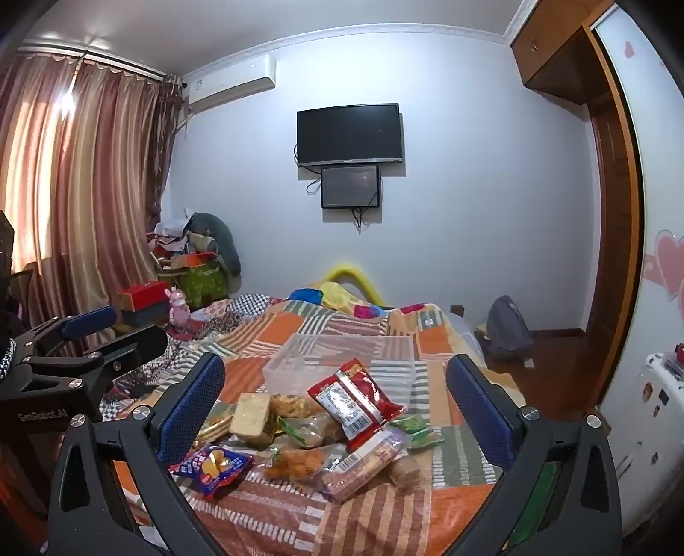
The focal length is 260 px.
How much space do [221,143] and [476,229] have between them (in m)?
2.088

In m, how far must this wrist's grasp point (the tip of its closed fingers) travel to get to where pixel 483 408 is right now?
0.075

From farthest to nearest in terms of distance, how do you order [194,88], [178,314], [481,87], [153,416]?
[194,88]
[481,87]
[178,314]
[153,416]

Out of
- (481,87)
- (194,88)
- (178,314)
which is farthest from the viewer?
(194,88)

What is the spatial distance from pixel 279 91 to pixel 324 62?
16.77 inches

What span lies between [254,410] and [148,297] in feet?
3.662

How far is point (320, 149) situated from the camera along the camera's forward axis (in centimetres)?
163.5

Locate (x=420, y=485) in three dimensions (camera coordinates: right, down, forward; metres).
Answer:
(0.103, 0.242, 0.239)

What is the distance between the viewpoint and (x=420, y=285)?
1.786 meters

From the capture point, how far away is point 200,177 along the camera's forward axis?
1944mm

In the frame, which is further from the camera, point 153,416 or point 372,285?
point 372,285

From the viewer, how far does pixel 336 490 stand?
0.763 ft

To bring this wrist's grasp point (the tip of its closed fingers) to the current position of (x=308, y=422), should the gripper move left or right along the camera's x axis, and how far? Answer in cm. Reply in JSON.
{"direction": "left", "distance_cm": 3.7}

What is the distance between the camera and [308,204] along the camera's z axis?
1.818 metres

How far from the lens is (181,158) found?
76.42 inches

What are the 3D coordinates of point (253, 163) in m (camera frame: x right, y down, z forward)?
(-0.623, -0.929, 1.825)

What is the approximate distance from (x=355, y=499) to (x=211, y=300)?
58.65 inches

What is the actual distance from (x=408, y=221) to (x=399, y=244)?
17.1 centimetres

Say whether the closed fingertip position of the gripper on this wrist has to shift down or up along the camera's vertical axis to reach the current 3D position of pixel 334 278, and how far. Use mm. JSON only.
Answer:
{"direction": "up", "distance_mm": 76}

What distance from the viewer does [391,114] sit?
1475 millimetres

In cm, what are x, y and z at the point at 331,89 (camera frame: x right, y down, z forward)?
(-2.2, -142.9, 156.3)

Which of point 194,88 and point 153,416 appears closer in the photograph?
point 153,416

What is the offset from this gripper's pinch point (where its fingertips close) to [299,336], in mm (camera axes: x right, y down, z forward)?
(-77, 77, 436)

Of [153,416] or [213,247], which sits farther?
[213,247]

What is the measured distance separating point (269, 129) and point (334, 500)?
213.5cm

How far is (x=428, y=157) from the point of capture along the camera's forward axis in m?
1.559

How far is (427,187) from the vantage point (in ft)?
5.295
